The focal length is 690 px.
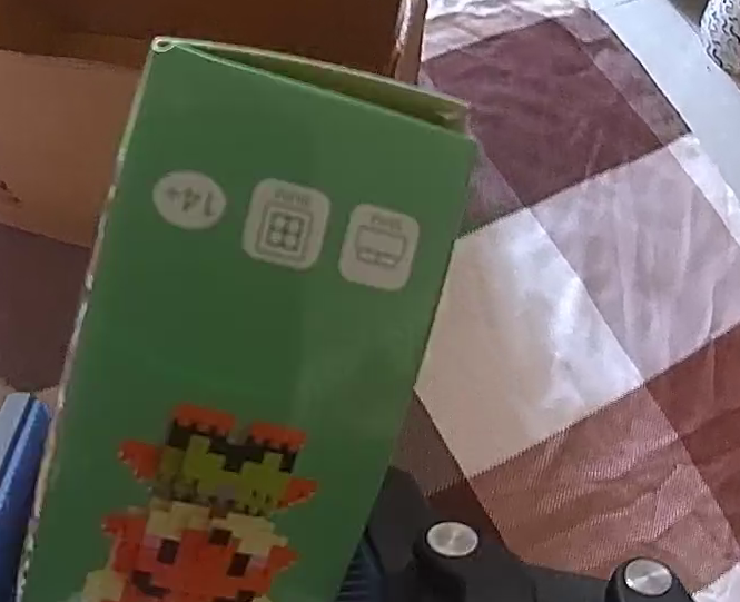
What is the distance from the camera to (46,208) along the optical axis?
0.948ft

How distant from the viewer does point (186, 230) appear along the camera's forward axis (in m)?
0.07

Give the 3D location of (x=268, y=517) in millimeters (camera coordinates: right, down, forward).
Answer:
(-11, 27, 81)

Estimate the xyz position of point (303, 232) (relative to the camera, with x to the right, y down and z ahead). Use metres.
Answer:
(-0.007, -0.008, 0.075)

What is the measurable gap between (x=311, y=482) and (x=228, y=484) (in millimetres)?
10

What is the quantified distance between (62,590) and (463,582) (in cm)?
5.0

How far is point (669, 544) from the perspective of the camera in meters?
0.29

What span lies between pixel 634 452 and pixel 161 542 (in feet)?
0.91

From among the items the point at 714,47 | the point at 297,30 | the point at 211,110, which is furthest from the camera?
the point at 714,47

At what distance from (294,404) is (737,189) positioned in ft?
4.55

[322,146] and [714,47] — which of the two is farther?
[714,47]

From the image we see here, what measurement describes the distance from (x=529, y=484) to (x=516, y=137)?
180 millimetres

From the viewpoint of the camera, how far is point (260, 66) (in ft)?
0.24

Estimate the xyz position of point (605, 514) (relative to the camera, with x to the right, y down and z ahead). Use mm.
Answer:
(114, 98, 296)

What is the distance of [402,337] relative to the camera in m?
0.08

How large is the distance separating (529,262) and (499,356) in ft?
0.17

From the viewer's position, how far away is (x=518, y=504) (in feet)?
0.97

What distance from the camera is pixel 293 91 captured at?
0.07m

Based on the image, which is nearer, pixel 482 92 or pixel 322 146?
pixel 322 146

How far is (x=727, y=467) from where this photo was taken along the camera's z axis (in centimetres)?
30.4

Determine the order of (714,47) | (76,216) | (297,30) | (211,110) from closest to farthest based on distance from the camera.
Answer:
(211,110), (76,216), (297,30), (714,47)

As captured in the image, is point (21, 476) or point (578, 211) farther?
point (578, 211)

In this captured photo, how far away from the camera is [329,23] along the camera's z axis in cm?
33.3
